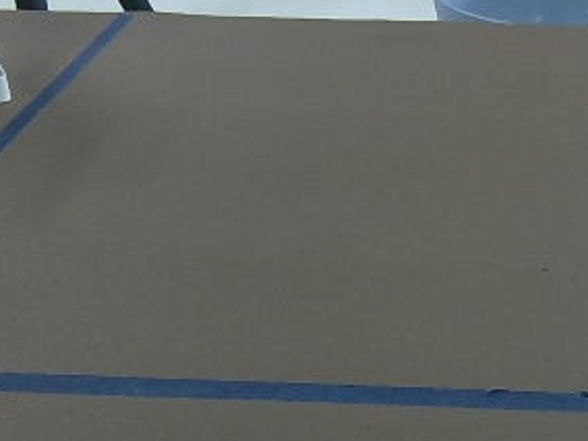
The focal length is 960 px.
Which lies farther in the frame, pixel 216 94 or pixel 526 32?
pixel 526 32

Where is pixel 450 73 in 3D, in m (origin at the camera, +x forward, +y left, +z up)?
(0.566, -0.092, 0.086)

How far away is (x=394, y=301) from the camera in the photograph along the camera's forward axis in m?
0.357

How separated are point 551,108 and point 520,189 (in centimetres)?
10.1

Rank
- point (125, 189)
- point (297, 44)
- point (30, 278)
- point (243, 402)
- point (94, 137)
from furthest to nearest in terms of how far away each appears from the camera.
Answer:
point (297, 44) > point (94, 137) > point (125, 189) > point (30, 278) > point (243, 402)

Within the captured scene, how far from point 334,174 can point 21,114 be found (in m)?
0.181

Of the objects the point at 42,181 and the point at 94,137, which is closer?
the point at 42,181

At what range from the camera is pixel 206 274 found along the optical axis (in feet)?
1.247

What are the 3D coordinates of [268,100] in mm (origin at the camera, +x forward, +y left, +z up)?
(539, 13, 65)

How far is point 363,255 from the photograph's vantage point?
1.269 feet

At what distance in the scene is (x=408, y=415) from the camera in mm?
299

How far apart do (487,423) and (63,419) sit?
13.2 cm

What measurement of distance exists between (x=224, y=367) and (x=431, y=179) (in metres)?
0.163

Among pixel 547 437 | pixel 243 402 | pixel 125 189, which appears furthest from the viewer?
pixel 125 189

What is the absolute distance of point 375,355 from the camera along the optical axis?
1.074 feet

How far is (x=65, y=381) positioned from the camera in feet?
1.067

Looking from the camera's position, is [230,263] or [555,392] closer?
[555,392]

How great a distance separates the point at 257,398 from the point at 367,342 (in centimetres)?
4.7

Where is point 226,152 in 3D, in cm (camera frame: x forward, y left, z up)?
(48.0, 3.2, 3.3)

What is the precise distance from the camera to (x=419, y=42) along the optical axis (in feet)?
2.018

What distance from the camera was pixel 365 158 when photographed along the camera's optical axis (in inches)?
18.39

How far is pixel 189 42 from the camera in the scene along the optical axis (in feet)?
2.054

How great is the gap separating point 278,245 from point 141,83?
205mm
